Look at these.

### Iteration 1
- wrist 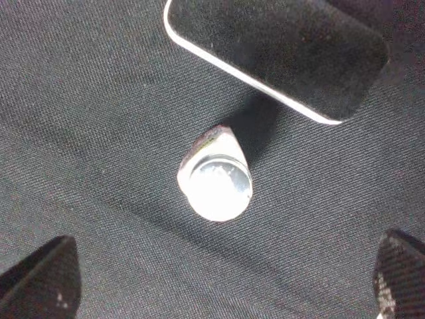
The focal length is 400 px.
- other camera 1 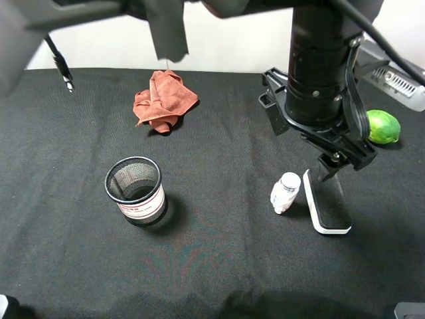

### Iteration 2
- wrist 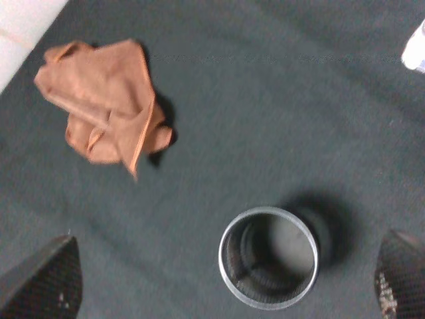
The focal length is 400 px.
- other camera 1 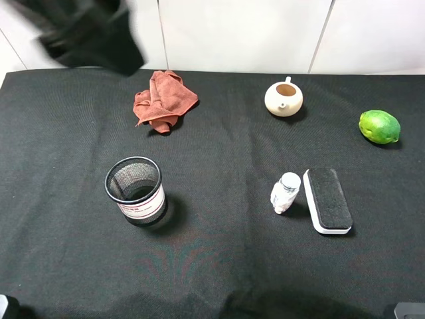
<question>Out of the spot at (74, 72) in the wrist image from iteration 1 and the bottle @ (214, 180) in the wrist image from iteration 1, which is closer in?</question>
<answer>the bottle @ (214, 180) in the wrist image from iteration 1</answer>
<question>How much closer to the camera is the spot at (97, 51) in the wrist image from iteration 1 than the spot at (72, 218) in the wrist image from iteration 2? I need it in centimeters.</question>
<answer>26.4 centimeters</answer>
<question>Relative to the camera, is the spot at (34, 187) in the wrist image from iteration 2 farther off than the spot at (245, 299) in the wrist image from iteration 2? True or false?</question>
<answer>true</answer>
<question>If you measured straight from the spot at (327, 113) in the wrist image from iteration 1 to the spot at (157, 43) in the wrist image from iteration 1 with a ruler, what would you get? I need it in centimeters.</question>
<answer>11.3 centimeters</answer>
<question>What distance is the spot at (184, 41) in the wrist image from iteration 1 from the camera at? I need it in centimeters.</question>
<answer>23.5 centimeters</answer>
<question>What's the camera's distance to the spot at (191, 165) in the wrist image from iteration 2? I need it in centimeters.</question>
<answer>48.1 centimeters</answer>
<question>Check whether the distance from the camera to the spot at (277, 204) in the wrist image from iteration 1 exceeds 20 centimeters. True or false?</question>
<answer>true</answer>
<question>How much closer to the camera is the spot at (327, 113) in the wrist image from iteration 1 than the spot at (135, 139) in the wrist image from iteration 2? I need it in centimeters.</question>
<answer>21.3 centimeters</answer>
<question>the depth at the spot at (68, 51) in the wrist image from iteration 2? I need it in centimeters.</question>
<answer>52.1 centimeters</answer>
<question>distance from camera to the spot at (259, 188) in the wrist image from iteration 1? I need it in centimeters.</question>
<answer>27.8 centimeters</answer>
